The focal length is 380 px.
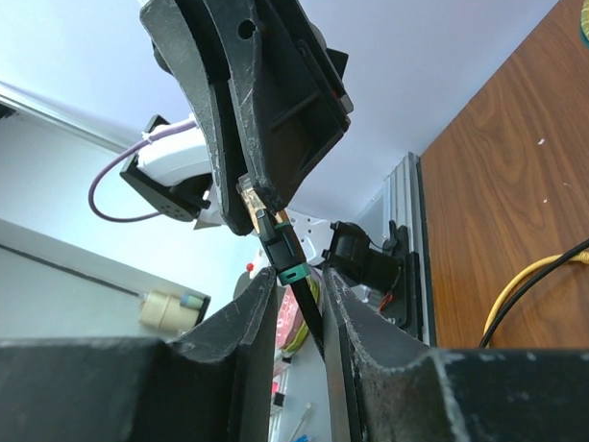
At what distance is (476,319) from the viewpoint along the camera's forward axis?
0.436 m

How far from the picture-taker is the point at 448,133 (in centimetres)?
68.8

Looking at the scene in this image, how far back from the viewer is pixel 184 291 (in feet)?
8.083

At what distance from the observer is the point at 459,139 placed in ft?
2.099

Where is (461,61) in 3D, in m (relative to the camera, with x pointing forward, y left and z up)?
(0.637, -0.286, 0.274)

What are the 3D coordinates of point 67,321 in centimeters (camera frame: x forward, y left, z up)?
(237.9, 142.5, -63.1)

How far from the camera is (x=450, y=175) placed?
0.621 metres

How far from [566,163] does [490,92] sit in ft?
0.828

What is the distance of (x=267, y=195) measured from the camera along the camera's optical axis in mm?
134

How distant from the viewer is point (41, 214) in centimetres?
242.2

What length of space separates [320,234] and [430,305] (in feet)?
0.621

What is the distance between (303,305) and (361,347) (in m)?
0.071

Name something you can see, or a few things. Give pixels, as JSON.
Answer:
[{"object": "black cable", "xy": [306, 315]}]

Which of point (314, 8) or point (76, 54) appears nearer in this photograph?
point (314, 8)

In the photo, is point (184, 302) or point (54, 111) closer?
point (54, 111)

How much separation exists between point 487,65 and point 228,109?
62.7 centimetres

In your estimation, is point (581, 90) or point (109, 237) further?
point (109, 237)

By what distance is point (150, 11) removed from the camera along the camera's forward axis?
0.177m
